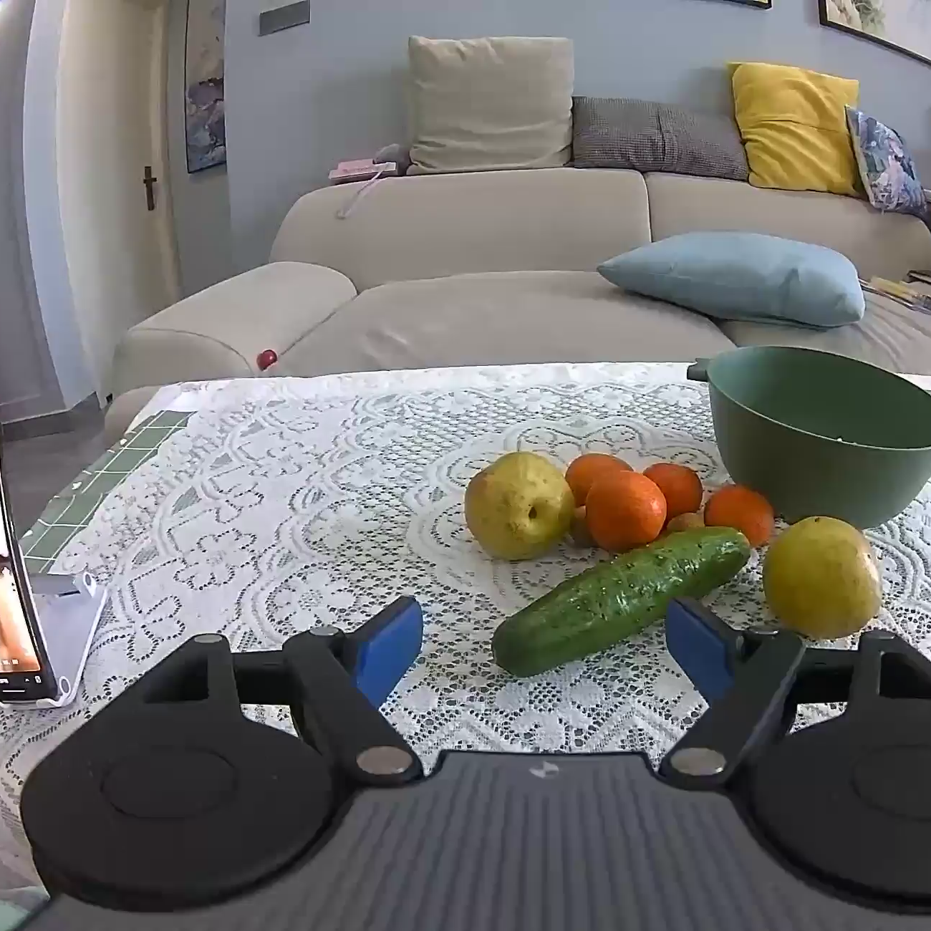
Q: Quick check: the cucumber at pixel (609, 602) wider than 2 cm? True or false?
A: True
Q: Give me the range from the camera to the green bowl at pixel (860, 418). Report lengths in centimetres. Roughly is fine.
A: 41 cm
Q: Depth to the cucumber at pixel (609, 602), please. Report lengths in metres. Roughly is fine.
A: 0.25 m
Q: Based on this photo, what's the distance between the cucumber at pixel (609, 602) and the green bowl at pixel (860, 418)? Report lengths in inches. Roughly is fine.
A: 13 in
